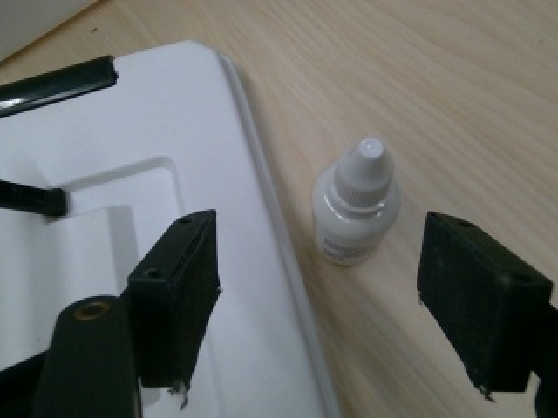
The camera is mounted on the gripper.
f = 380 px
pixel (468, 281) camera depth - 79 mm
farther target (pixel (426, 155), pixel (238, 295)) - Pixel (426, 155)
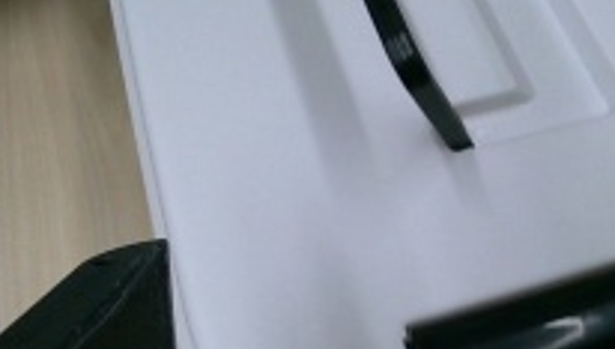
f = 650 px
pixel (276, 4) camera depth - 216 mm
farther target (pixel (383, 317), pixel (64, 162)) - Pixel (64, 162)
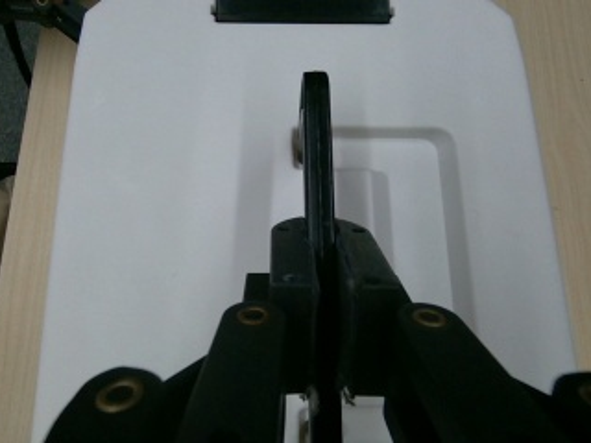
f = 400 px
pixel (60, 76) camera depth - 298 mm
